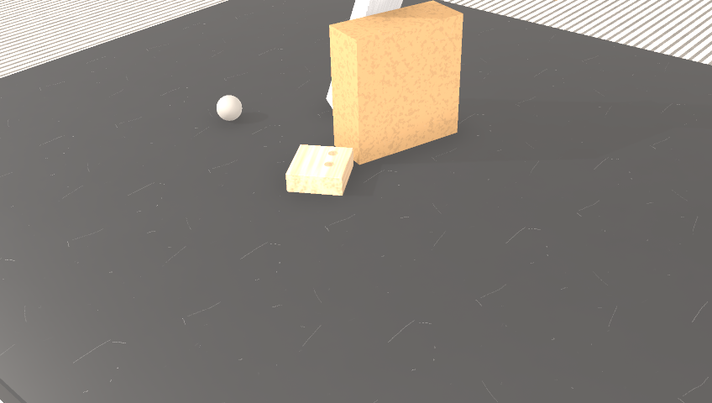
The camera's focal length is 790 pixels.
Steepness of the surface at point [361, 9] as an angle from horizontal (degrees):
89
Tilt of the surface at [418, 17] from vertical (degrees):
90
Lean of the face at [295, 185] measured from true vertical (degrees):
0
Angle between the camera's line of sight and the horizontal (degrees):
33
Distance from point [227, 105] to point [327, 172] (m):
0.191
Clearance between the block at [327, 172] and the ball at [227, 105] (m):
0.121
